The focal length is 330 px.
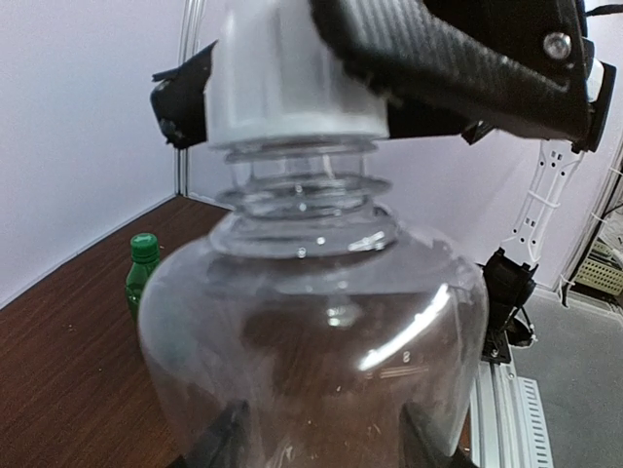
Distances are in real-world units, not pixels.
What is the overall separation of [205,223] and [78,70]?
1.366 ft

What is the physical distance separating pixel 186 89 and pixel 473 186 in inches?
26.45

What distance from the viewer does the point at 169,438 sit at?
280 millimetres

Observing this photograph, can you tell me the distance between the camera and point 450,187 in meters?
0.652

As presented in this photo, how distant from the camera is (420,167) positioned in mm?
649

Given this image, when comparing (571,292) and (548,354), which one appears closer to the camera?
(548,354)

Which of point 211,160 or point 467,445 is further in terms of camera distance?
point 211,160

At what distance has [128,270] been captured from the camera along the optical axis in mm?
500

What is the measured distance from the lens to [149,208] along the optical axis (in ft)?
2.318

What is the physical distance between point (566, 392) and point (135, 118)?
0.969m

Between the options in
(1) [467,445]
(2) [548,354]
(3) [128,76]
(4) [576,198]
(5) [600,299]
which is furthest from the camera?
(5) [600,299]

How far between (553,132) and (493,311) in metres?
0.496

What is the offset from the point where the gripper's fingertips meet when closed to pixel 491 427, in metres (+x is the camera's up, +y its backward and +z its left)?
(-0.187, -0.249, -0.223)

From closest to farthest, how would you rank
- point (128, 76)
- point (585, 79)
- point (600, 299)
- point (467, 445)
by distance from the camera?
point (585, 79)
point (467, 445)
point (128, 76)
point (600, 299)

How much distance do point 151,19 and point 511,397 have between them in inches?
37.45

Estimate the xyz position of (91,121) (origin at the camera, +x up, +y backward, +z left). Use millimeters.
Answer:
(228, -478, 426)

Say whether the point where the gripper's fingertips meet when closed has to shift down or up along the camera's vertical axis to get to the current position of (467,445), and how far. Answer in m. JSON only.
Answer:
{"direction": "down", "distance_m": 0.192}

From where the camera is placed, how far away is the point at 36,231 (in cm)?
41.7

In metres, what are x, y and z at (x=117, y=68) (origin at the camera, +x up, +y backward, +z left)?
(0.341, -0.491, 0.395)

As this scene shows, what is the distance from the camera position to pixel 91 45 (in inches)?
16.15

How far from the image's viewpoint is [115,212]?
0.612m

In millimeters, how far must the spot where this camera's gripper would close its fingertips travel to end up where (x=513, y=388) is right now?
454

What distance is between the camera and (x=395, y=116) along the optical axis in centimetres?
10.7

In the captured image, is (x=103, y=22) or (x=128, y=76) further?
(x=128, y=76)

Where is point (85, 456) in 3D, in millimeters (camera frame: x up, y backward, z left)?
(-220, -228, 243)

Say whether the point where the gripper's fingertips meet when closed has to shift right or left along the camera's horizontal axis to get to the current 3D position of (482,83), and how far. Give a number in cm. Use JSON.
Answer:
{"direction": "right", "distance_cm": 2.4}

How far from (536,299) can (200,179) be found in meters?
0.884
